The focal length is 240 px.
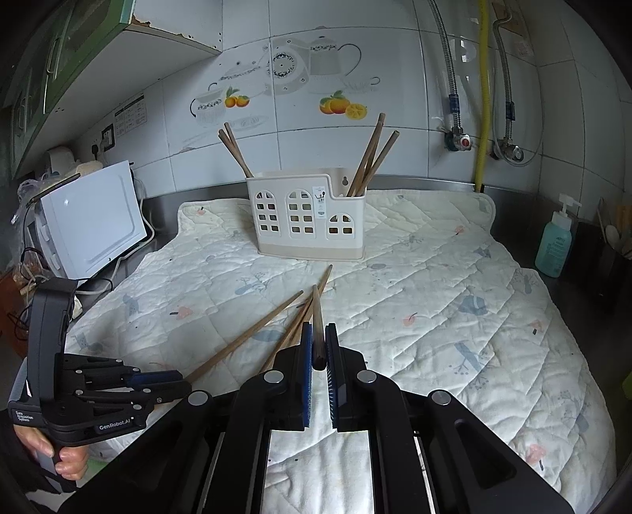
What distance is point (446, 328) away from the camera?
0.243m

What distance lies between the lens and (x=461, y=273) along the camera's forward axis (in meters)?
0.337

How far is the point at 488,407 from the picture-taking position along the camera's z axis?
0.486ft

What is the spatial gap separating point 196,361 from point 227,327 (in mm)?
60

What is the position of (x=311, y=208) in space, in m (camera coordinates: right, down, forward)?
(-0.005, -0.093, 0.367)

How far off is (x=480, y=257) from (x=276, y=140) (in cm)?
49.0

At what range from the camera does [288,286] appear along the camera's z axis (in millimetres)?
346

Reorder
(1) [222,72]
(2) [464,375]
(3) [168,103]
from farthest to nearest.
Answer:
(3) [168,103]
(1) [222,72]
(2) [464,375]

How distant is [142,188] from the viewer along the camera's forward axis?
1.983ft

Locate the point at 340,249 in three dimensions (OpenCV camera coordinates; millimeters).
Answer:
(41, -31, 394)

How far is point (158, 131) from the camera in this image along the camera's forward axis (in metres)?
0.507

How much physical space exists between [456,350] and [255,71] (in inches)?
24.99

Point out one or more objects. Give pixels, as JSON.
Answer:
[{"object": "chopstick", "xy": [316, 316]}, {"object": "teal soap bottle", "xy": [555, 243]}, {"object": "tiled wall", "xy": [471, 85]}, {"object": "white appliance", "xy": [91, 221]}]

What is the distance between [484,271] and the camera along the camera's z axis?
33.3 cm

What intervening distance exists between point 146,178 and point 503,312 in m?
0.915

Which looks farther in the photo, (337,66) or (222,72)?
(222,72)

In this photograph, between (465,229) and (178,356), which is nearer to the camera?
(178,356)

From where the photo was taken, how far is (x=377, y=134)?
10.29 inches
